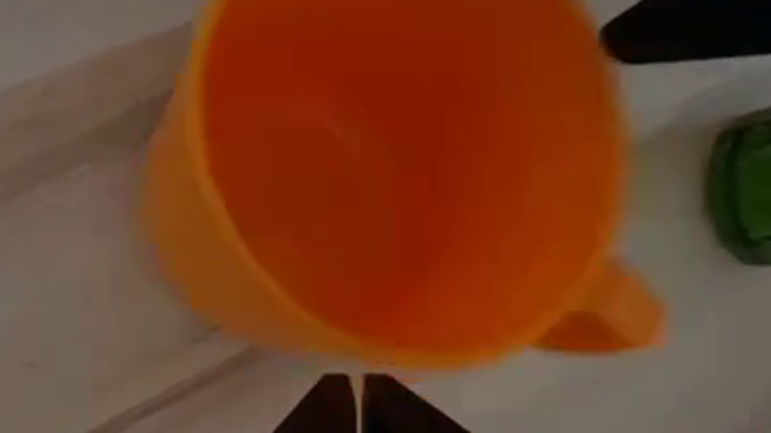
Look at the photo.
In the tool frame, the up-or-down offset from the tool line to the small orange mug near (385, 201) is 12 mm up.
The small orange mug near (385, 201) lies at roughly 200 mm from the camera.
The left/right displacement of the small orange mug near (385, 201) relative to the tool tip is 15 mm to the right.
